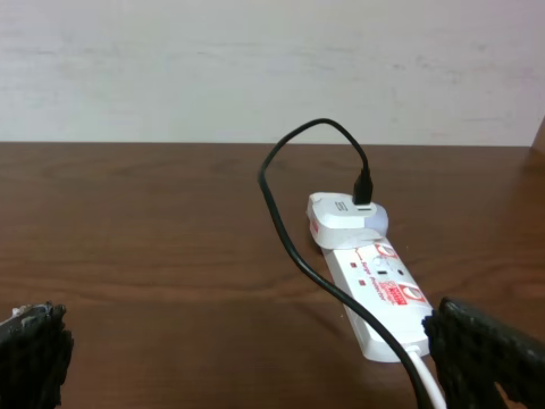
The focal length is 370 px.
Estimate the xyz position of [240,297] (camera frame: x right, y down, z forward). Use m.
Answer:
(-0.028, 0.080, 0.316)

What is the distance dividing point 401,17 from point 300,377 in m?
0.517

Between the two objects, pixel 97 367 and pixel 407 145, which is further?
pixel 407 145

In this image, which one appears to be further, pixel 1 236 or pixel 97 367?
pixel 1 236

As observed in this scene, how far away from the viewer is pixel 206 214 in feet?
1.381

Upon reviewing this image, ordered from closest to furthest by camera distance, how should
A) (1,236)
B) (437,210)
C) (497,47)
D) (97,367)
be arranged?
(97,367)
(1,236)
(437,210)
(497,47)

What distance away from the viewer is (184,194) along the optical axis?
45.3cm

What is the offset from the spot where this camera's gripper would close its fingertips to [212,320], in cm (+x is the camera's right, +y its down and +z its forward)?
(-3.9, 5.9, 19.8)

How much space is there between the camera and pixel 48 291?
0.997 feet

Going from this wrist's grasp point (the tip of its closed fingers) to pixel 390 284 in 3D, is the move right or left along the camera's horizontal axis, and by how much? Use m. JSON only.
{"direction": "right", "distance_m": 0.104}

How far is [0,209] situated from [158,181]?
7.36 inches

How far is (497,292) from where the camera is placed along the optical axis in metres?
0.352

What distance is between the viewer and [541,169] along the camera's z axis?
58.6 centimetres

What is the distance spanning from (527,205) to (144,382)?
48.6cm

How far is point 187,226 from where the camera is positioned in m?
0.397

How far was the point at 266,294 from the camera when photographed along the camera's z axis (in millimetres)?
321

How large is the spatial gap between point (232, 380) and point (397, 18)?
0.535m

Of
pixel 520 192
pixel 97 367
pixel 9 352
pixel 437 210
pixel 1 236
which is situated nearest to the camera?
pixel 9 352

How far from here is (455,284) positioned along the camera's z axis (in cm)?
35.6

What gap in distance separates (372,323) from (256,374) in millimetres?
89

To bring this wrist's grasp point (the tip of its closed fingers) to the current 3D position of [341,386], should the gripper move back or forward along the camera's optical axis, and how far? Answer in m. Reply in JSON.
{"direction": "forward", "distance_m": 0.160}

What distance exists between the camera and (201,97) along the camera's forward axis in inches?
22.32

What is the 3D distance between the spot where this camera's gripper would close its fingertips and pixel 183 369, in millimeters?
187

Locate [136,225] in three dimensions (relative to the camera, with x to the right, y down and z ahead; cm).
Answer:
(-14.9, 2.3, 39.3)

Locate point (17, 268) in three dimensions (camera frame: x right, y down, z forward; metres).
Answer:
(-0.239, 0.060, 0.324)

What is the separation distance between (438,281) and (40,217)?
423 millimetres

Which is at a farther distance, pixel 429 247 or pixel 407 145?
pixel 407 145
